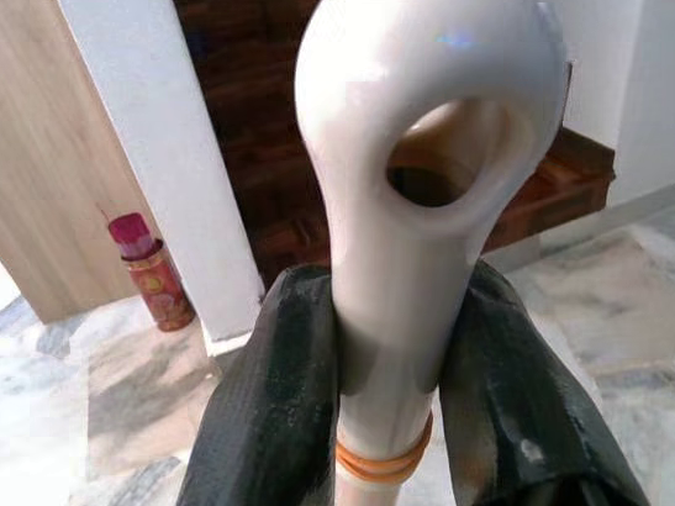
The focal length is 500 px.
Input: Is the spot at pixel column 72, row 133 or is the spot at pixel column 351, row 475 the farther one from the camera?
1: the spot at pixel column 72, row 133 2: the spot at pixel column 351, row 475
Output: 1: the spot at pixel column 72, row 133
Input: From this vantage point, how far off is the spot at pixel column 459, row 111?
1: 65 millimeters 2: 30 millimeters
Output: 1: 65 millimeters
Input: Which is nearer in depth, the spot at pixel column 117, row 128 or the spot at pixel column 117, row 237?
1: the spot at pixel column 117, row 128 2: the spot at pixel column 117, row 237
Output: 1: the spot at pixel column 117, row 128
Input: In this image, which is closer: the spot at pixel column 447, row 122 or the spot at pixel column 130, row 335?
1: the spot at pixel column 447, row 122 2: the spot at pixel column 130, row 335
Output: 1: the spot at pixel column 447, row 122
